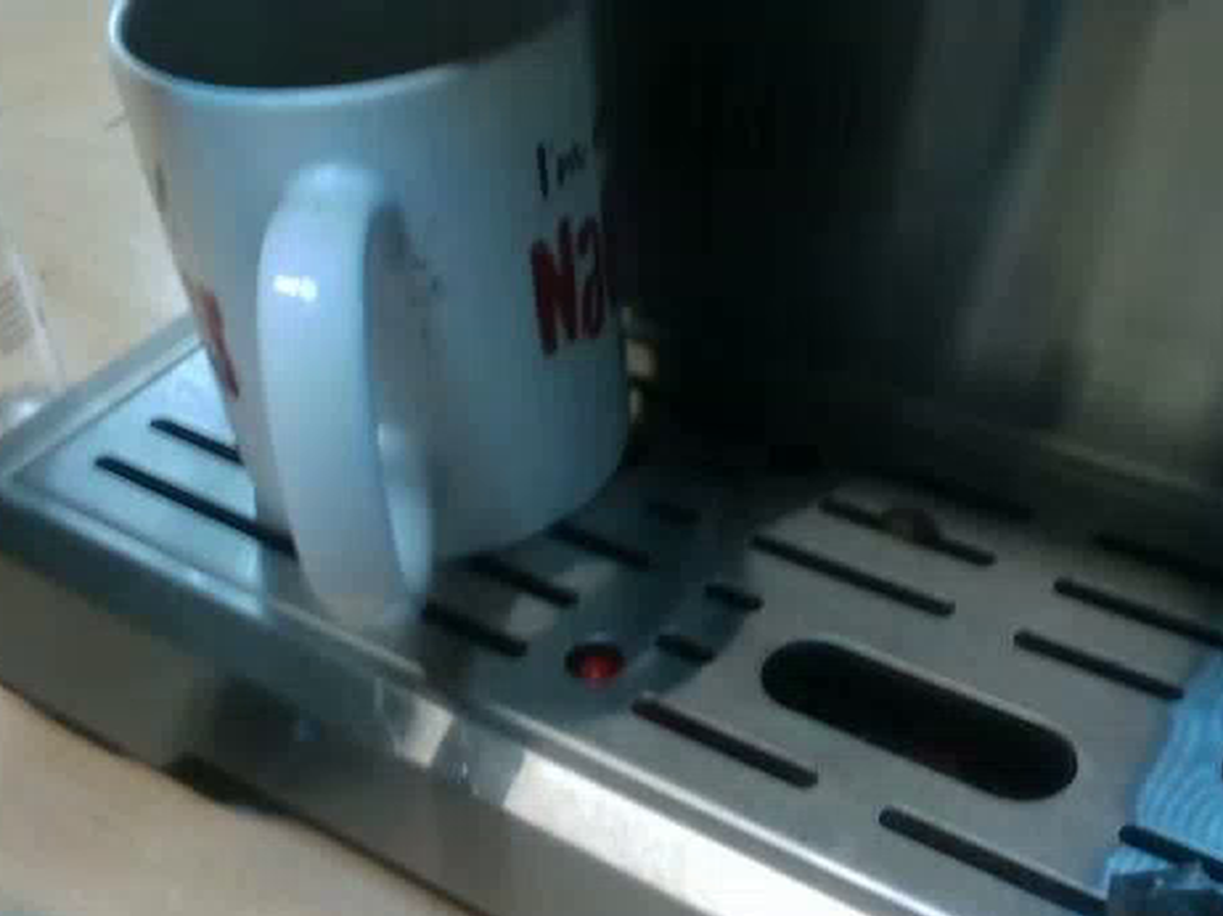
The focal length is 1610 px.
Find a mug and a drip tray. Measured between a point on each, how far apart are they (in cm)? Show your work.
Mug: pixel (374, 173), depth ≈ 25.4 cm
Drip tray: pixel (811, 753), depth ≈ 27.4 cm
Offset across the image ≈ 11.6 cm
Depth offset = 27.4 - 25.4 = 2.0 cm
Straight-line distance = √(offset across the image² + depth offset²) = √(11.6² + 2.0²) = 11.8 cm
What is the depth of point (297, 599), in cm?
31.1
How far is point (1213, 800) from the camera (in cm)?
26.1
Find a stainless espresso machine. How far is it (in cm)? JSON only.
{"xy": [999, 583], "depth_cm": 30.1}
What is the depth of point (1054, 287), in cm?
29.9
